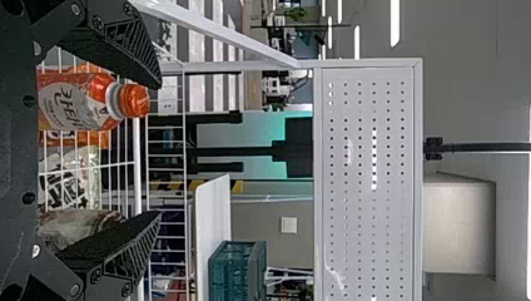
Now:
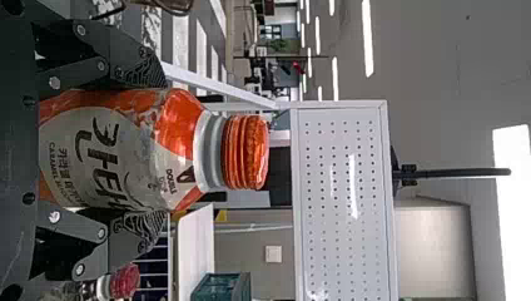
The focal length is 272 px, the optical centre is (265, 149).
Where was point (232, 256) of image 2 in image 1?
[248, 225]
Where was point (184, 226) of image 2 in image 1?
[201, 195]
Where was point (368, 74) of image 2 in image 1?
[393, 43]
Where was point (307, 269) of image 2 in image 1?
[327, 237]
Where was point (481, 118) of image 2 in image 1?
[519, 89]
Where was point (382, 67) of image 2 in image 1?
[410, 35]
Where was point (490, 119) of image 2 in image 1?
[529, 91]
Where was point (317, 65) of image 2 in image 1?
[338, 35]
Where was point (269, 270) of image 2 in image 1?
[285, 240]
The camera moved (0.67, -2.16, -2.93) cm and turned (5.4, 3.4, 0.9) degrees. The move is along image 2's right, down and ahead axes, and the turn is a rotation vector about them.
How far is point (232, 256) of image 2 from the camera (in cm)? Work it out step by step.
Match in image 1: (248, 225)
Lens distortion: small
Corrected for the turn = (248, 225) rotated by (-5.4, -3.4, -0.9) degrees = (232, 254)
Shift in y = 254 - 256 = -2 px, too small to triangulate
Depth ≈ 214.3 cm
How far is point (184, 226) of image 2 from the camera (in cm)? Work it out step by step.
Match in image 1: (201, 195)
Lens distortion: small
Corrected for the turn = (201, 195) rotated by (-5.4, -3.4, -0.9) degrees = (183, 224)
Shift in y = 224 - 226 = -2 px, too small to triangulate
Depth ≈ 122.6 cm
